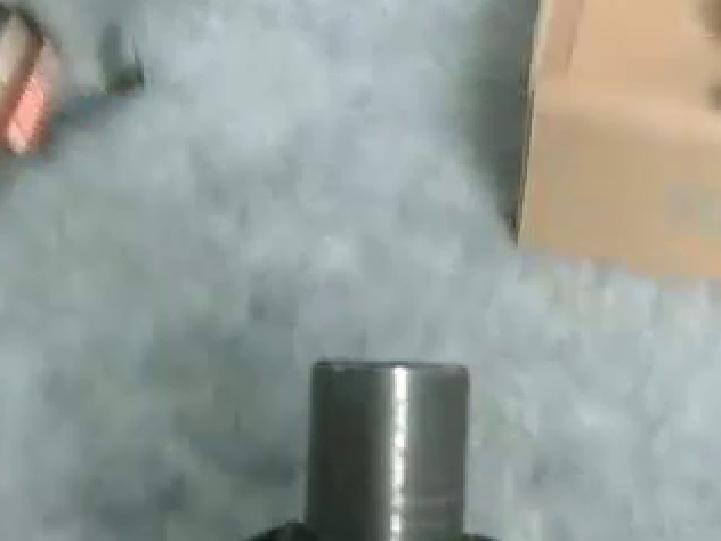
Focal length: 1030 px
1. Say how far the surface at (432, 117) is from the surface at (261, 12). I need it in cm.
6.2 cm
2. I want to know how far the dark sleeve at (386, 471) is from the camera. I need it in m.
0.119 m
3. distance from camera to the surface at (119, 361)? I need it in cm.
22.6 cm
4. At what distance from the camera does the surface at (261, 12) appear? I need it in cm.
29.5 cm
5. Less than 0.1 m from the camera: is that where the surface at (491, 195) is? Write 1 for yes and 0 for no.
0
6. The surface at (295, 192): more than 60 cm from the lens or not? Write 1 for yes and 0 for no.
0
